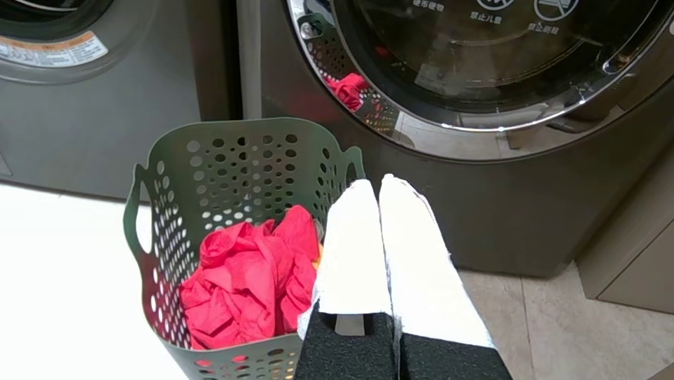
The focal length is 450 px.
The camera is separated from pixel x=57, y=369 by 70.7 cm.
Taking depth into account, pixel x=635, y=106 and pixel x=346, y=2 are 41.4 cm apart.
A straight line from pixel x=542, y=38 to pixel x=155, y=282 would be 56.9 cm long.
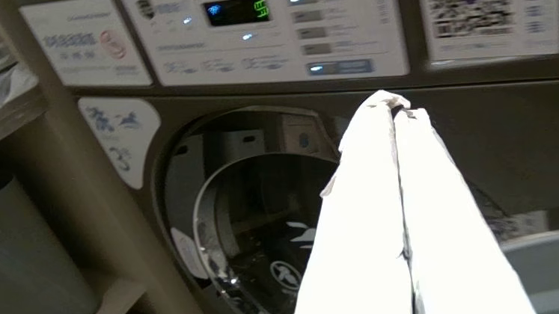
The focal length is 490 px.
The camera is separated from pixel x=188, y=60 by 51.8 cm.
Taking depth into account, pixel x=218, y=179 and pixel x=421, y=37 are 35.0 cm apart.
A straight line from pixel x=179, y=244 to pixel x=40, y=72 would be 30.3 cm long.
